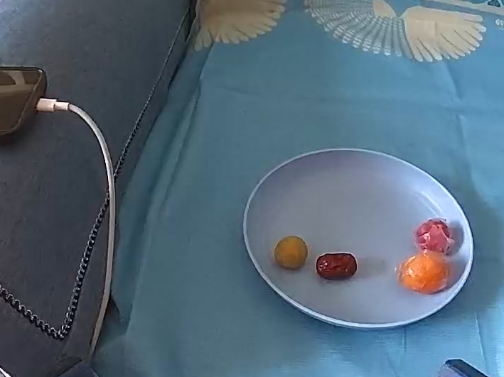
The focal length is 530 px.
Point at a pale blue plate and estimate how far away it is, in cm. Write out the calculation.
Location: (358, 177)
Endpoints: (244, 238), (473, 238)
Apparent size = 473 - 244 = 229 px
Real size ≈ 19.3 cm
Depth = focal length * real size / apparent size = 530 * 19.3 / 229 = 44.7 cm
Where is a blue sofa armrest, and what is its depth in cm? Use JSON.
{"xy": [35, 117], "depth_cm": 33.8}
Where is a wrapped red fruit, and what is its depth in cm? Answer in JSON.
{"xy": [436, 236], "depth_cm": 42.5}
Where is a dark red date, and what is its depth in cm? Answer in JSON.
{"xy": [337, 266], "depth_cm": 41.2}
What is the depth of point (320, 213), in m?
0.465
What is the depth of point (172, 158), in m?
0.499
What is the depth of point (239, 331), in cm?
39.2
